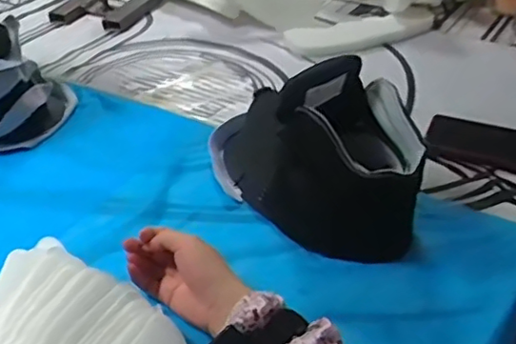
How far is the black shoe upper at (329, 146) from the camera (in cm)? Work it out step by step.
Opposite edges: (210, 156), (425, 156)
True span ≈ 23.5 cm
Span in pixels = 425 - 210 = 215 px
Focal length ≈ 600 px
Distance from the camera = focal length × true span / span in pixels = 600 × 23.5 / 215 = 65.6 cm
